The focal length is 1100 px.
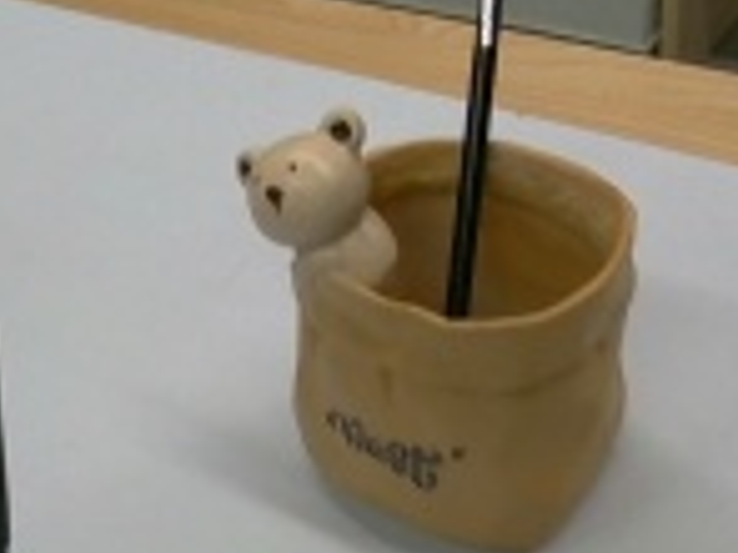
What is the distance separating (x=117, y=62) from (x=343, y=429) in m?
0.302

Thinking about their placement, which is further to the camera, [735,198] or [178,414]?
[735,198]

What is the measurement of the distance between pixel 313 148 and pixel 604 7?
141.4 cm

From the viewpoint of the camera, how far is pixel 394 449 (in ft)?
0.832

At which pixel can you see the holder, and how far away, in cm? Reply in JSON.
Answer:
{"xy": [464, 374], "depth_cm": 23.1}

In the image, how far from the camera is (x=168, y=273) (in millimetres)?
374

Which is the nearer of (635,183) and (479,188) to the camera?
(479,188)

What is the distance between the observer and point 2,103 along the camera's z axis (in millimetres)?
489

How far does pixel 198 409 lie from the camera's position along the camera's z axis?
321 mm

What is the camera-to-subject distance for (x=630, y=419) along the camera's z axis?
11.87 inches

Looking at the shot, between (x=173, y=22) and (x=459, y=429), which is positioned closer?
(x=459, y=429)

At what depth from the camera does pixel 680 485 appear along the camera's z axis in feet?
0.927

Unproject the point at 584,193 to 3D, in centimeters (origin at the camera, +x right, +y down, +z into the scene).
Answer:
(5.0, -1.9, 26.0)

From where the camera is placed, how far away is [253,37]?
554 mm

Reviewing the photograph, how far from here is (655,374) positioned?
12.39 inches

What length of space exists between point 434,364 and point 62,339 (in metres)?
0.166

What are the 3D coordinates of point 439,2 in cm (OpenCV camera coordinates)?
(10.2, -41.1, 167.2)

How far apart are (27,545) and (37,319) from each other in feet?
0.325
